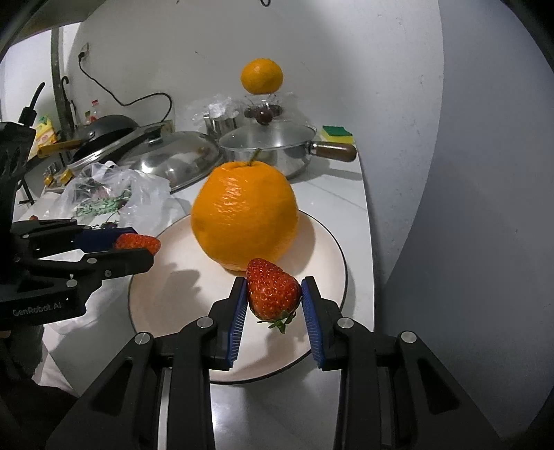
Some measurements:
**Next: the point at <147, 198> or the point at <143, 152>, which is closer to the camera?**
The point at <147, 198>.

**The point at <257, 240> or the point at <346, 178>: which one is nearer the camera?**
The point at <257, 240>.

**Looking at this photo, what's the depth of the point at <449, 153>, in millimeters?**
Around 253 millimeters.

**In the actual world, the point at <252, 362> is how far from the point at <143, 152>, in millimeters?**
Around 434 millimeters.

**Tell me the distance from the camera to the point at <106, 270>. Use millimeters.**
Around 101 millimeters.

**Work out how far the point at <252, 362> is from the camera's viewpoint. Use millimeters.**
Around 120 millimeters.

